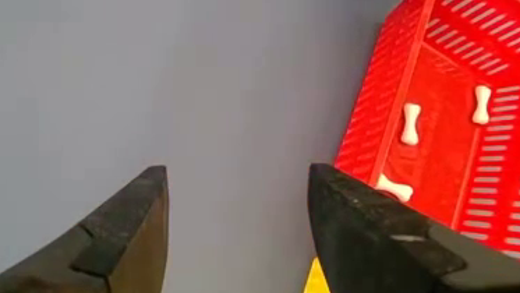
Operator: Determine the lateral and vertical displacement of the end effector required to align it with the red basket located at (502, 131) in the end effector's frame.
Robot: 17.8 centimeters right, 5.1 centimeters down.
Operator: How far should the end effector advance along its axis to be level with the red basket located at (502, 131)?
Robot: 15.9 centimeters.
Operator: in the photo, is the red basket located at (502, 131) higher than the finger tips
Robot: Yes.
